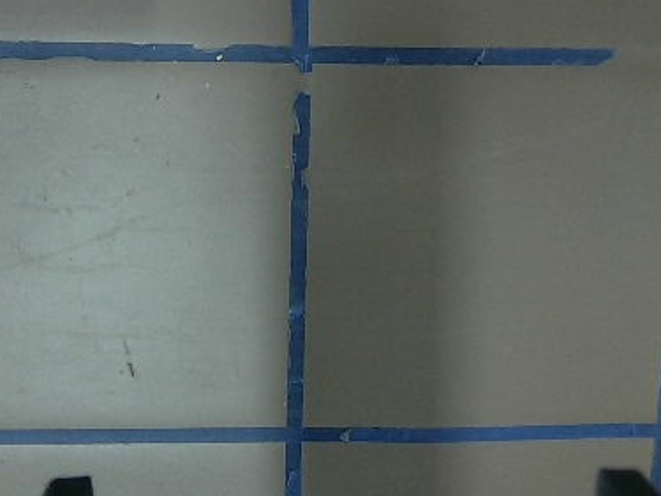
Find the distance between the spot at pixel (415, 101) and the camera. 48.6 cm.
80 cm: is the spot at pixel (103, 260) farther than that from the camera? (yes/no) No.
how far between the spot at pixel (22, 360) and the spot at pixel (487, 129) 31.8 cm.
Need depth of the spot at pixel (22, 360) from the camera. 50.1 cm.
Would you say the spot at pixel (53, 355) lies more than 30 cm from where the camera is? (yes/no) Yes.
